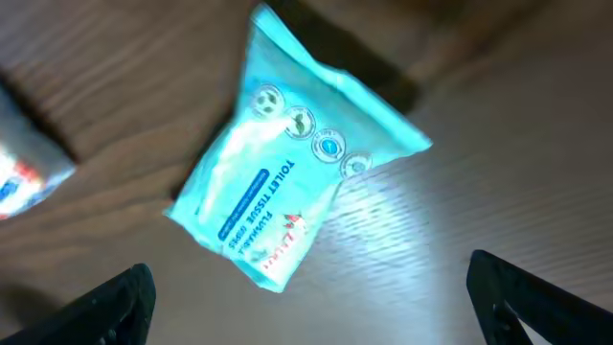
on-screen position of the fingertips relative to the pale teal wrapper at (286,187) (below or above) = below
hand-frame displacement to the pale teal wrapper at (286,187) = 0.8cm to the left, then 0.4cm up, then 5.7cm forward
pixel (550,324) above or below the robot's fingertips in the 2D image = below
